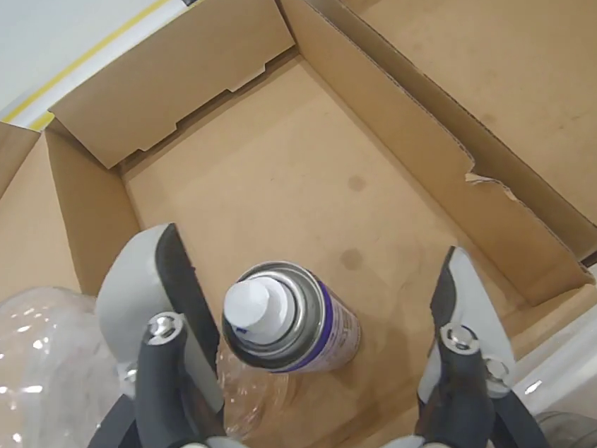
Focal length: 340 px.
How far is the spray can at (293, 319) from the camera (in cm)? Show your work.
Actual span ≈ 4.1 cm
Edge pixels: (249, 364), (327, 286)
Span in pixels = √((327 - 249)² + (364 - 286)²) = 110 px
Distance from the camera = focal length · actual span / span in pixels = 340 · 4.1 / 110 = 12.7 cm
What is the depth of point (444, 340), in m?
0.087
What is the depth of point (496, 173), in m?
0.168
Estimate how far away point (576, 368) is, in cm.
17.6
